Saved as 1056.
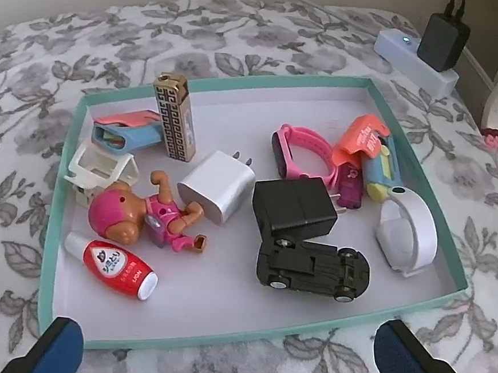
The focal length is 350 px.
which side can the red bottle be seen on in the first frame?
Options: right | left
left
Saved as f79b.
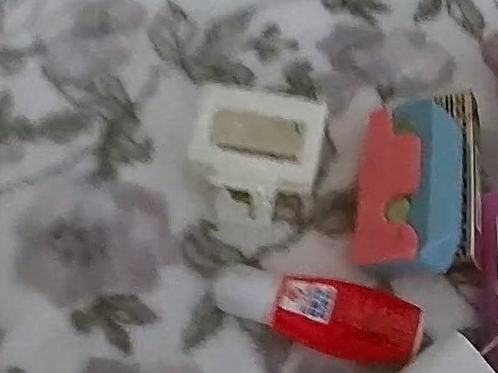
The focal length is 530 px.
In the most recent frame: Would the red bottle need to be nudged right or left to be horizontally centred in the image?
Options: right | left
left
